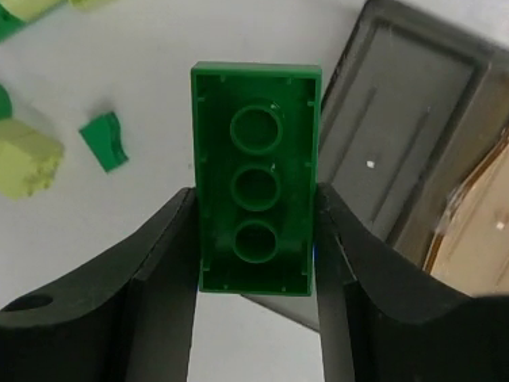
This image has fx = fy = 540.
Side to side, the width of the dark green brick at 255,110 is about 3.0 cm.
The physical length of the dark green brick at 255,110 comes to roughly 6.1 cm.
Out of the dark green brick at 255,110 and the adjoining smoky grey container at 424,95, closest to the camera is the dark green brick.
